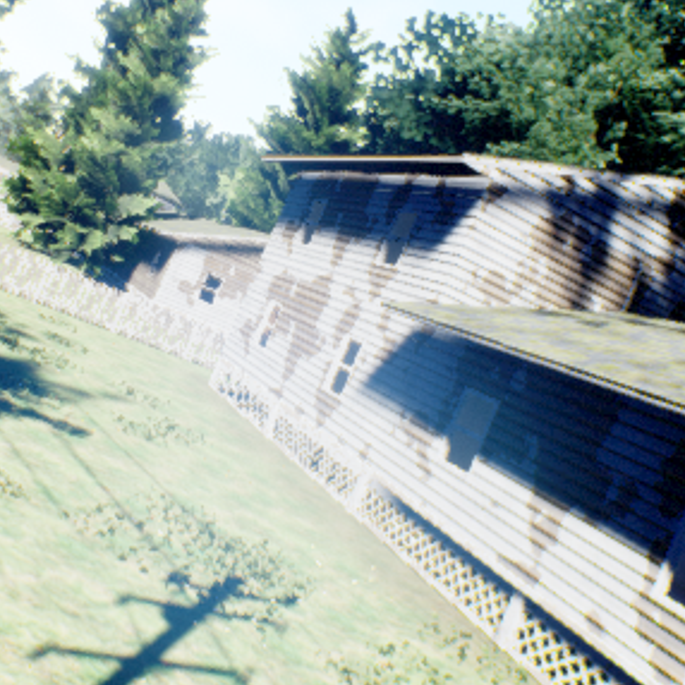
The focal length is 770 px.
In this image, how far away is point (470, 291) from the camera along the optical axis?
58.6ft

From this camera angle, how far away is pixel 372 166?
20.9m

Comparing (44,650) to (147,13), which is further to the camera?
(147,13)

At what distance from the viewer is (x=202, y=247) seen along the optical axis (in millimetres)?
38552

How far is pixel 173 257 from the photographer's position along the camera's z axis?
3796 cm

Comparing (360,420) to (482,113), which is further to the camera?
(482,113)

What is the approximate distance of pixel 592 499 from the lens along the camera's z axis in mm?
12867

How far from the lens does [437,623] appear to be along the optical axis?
12.9m

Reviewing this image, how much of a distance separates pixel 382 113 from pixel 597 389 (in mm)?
34707

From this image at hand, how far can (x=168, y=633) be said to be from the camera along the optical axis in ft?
27.5

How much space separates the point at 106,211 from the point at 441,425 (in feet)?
102

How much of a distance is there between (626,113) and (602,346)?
2411 cm

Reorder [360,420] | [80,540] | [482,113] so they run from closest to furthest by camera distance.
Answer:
1. [80,540]
2. [360,420]
3. [482,113]

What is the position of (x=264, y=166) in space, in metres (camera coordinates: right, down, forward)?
(-4.93, -11.01, 46.39)

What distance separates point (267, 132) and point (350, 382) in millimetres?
32561

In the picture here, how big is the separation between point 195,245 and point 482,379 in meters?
25.5

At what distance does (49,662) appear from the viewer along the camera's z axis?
680 cm

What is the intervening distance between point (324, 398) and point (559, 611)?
8607mm

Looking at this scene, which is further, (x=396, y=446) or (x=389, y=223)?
(x=389, y=223)

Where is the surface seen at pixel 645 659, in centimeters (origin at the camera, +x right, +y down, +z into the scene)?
(387, 409, 1148)

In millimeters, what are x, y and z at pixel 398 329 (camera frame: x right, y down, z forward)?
(1202, -396, 18364)

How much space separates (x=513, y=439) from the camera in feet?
47.6

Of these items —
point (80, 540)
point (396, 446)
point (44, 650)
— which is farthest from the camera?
point (396, 446)
